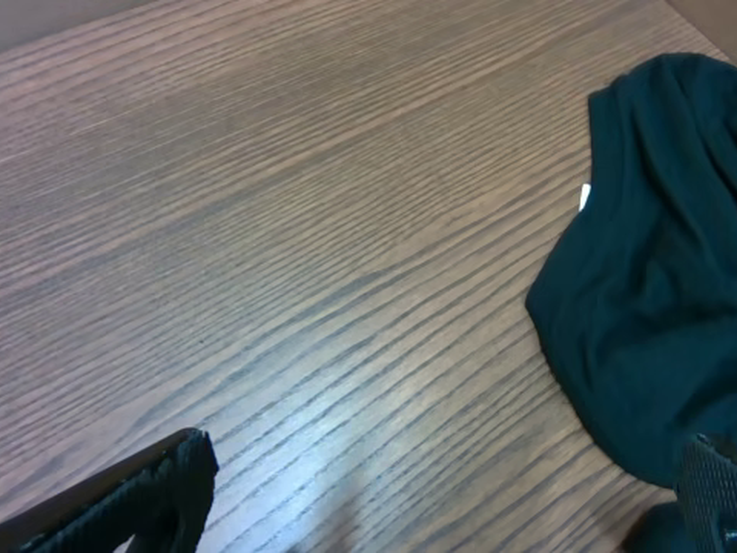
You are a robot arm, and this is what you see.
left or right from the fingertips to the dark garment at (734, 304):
right
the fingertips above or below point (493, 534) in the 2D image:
above
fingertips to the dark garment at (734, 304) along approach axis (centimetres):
17.0
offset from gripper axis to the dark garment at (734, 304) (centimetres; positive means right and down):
15.8, 5.7
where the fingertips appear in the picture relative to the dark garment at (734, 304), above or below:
below
